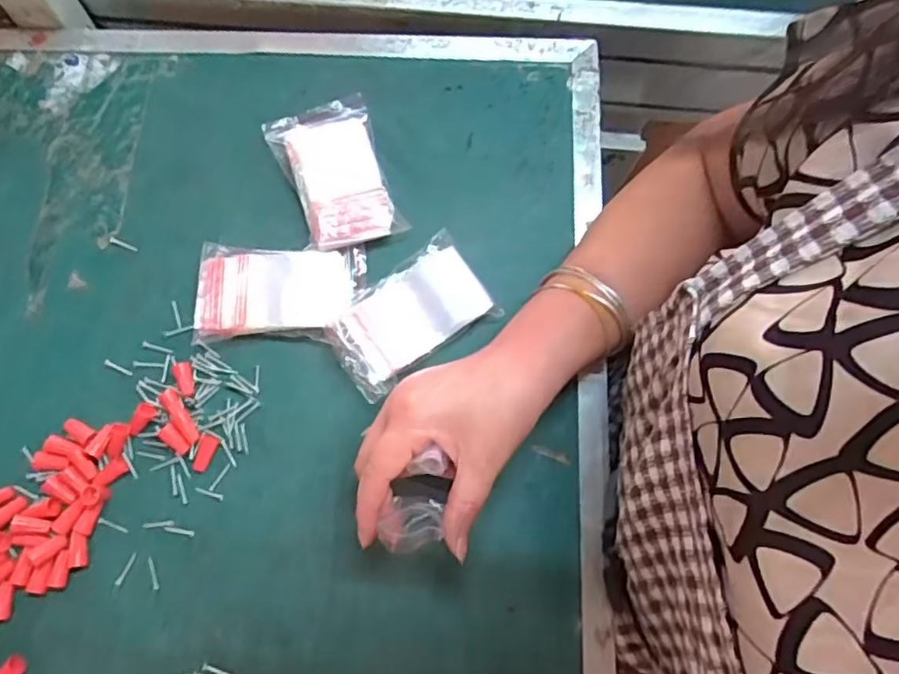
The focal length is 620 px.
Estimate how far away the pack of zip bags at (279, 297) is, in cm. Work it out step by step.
Opposite edges: (196, 289), (353, 297)
Actual span ≈ 10.8 cm
Apparent span = √((353 − 196)² + (297 − 289)²) = 157 px
Depth = focal length × actual span / apparent span = 620 × 10.8 / 157 = 42.6 cm
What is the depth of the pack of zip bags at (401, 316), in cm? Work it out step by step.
Opposite edges: (343, 368), (469, 266)
Actual span ≈ 10.8 cm
Apparent span = √((469 − 343)² + (368 − 266)²) = 162 px
Depth = focal length × actual span / apparent span = 620 × 10.8 / 162 = 41.3 cm
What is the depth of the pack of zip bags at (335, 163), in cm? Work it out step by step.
Opposite edges: (315, 106), (364, 243)
Actual span ≈ 10.3 cm
Apparent span = √((364 − 315)² + (243 − 106)²) = 145 px
Depth = focal length × actual span / apparent span = 620 × 10.3 / 145 = 44.0 cm
